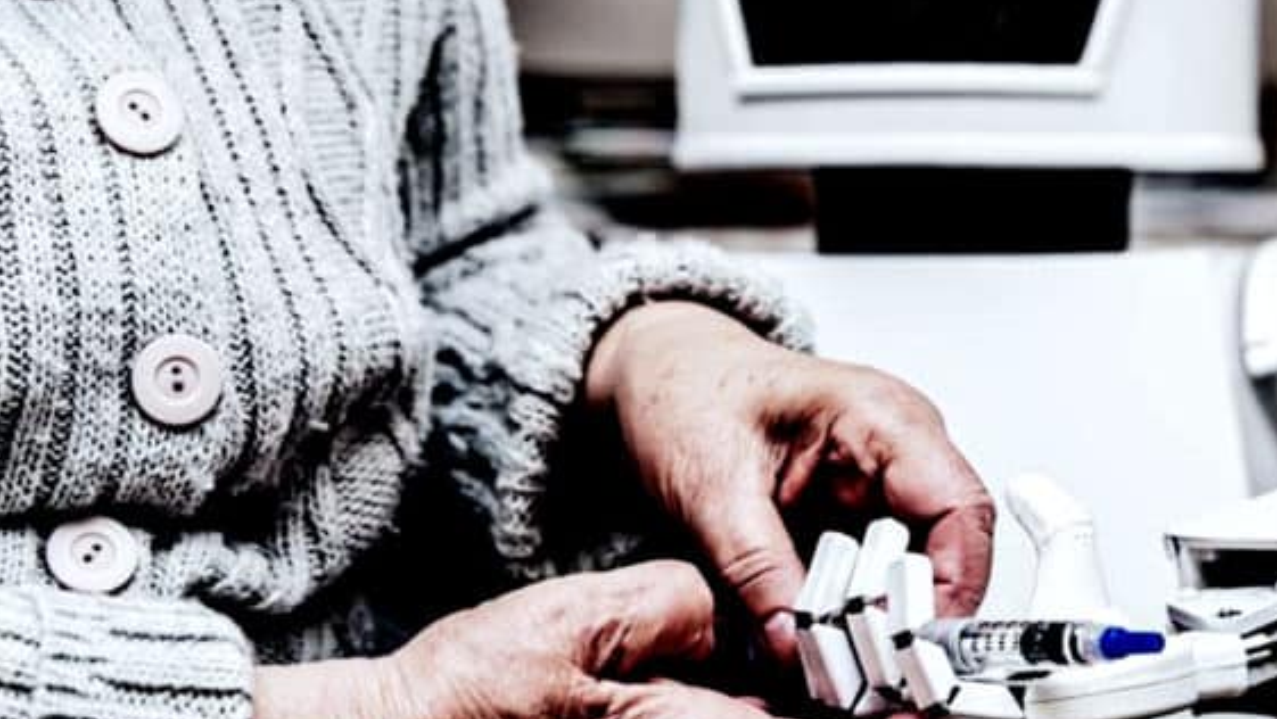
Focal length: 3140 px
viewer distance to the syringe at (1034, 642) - 85 centimetres
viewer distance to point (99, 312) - 90 centimetres
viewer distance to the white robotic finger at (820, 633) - 88 centimetres
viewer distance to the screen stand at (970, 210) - 127 centimetres
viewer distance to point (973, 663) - 86 centimetres
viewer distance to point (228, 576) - 95 centimetres
